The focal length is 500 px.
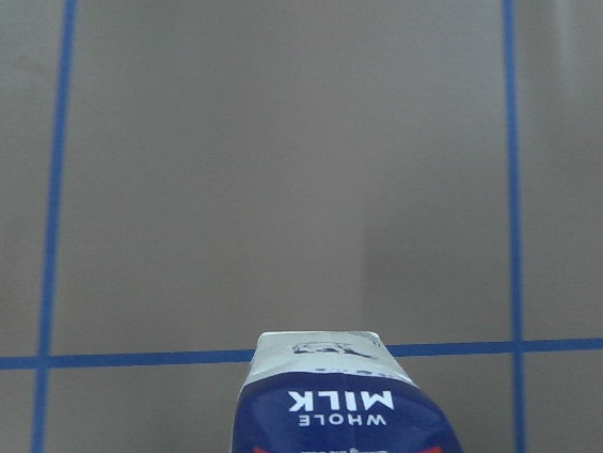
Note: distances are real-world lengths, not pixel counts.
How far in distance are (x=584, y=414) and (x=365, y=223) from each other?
0.847ft

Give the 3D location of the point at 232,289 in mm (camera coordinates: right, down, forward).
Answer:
(-60, 54, 428)

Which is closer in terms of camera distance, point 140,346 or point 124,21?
point 140,346

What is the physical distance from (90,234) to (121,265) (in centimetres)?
3.7

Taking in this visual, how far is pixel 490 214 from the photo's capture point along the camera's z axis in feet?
1.47

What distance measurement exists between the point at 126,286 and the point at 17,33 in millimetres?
243

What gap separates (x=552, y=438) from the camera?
430mm

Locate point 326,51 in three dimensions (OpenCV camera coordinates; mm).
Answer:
(23, -160, 457)

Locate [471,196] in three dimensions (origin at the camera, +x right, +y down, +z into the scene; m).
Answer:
(0.155, -0.028, 0.450)

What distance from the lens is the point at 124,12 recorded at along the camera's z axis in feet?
1.47

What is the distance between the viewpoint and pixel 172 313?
422 mm

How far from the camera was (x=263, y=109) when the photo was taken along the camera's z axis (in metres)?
0.45

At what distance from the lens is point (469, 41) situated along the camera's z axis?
1.531 feet

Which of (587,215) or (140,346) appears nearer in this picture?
(140,346)

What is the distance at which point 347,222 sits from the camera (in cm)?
44.0

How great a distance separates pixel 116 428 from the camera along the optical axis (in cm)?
41.0

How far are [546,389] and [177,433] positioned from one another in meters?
0.32

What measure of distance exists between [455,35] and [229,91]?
0.713 feet

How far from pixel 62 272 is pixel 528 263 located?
408 mm

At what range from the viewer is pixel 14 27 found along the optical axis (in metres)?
0.44
